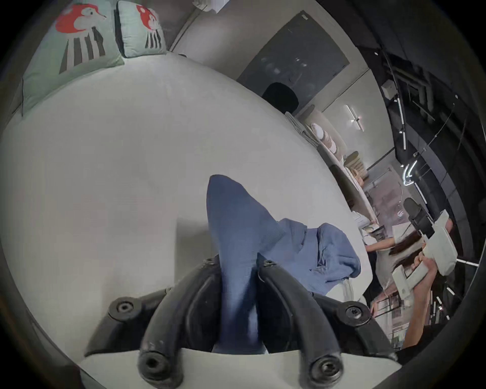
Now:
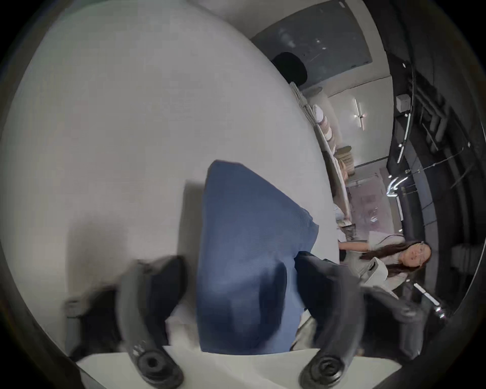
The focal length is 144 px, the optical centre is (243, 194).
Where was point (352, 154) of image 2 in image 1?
[360, 158]
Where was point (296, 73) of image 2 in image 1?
[287, 102]
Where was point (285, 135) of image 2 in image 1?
[293, 172]
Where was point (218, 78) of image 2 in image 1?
[239, 146]
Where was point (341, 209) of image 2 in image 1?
[365, 215]
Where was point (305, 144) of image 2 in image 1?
[311, 171]
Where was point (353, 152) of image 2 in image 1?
[361, 156]
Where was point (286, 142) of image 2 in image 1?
[295, 177]
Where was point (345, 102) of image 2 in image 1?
[339, 111]
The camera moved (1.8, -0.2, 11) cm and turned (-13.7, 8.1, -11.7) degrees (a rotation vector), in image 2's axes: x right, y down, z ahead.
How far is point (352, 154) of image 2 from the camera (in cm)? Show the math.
Same point in image 1: (360, 158)
Lens distortion: too large to triangulate
Estimated depth ≈ 383.7 cm
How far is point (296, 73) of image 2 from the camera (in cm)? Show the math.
Same point in image 1: (287, 102)
Lens distortion: too large to triangulate
Estimated depth ≈ 130.4 cm
